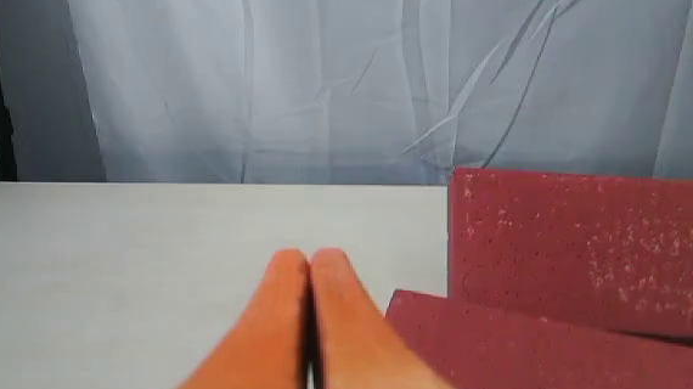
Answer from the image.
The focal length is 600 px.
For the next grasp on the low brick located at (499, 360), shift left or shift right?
Right
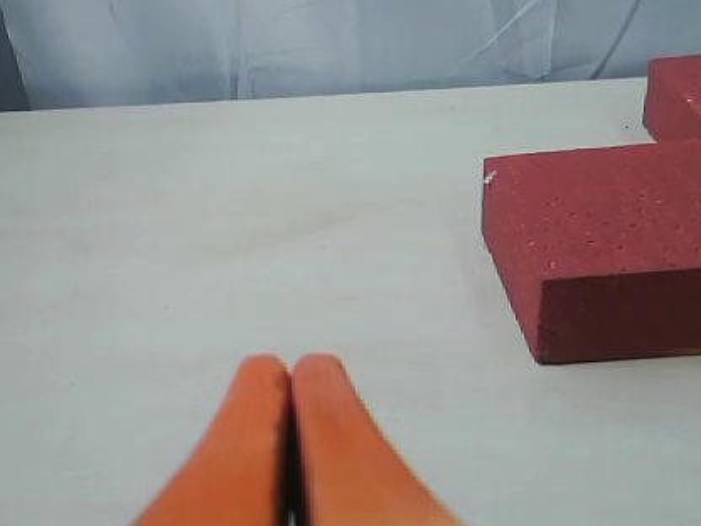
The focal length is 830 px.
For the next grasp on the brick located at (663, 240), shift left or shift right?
Right
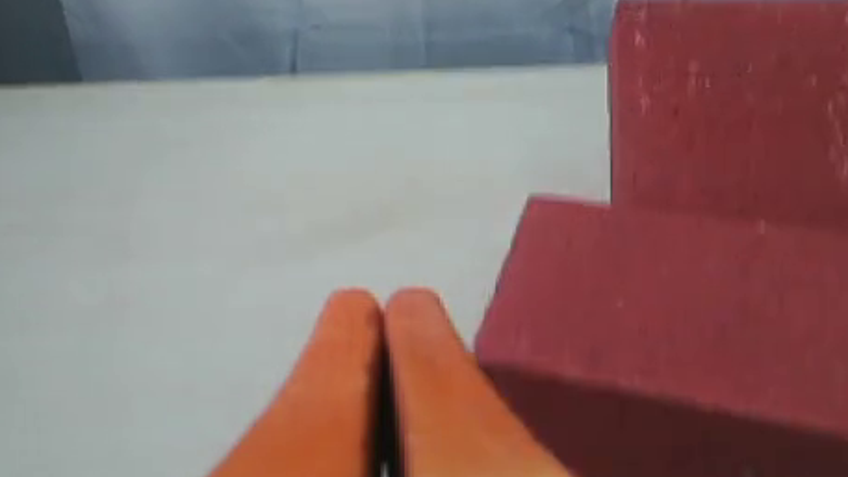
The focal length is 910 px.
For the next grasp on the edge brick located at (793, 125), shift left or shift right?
Right
